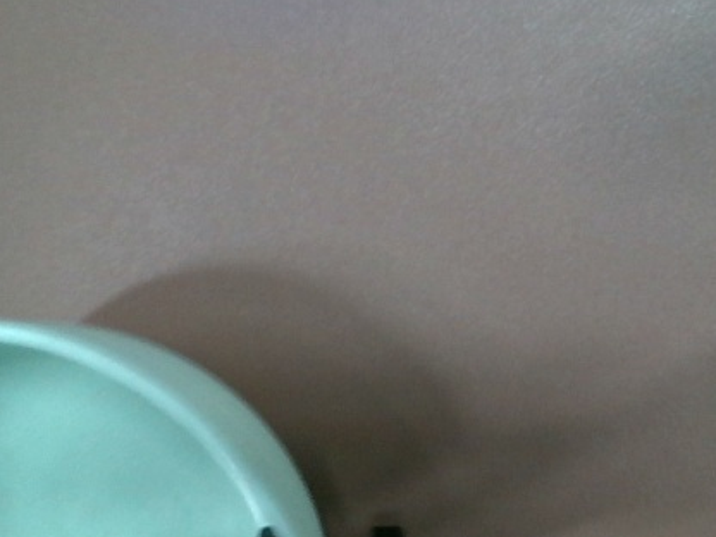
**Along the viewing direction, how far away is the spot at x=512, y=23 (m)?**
Close to 0.157 meters.

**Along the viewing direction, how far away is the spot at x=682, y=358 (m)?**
Close to 0.159 meters.

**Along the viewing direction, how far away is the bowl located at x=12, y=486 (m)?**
Close to 0.175 meters.

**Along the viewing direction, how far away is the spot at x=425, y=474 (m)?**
Close to 0.174 meters.

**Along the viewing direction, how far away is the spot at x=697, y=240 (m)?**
Close to 0.155 meters.

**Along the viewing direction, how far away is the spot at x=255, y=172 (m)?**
Close to 0.174 meters.

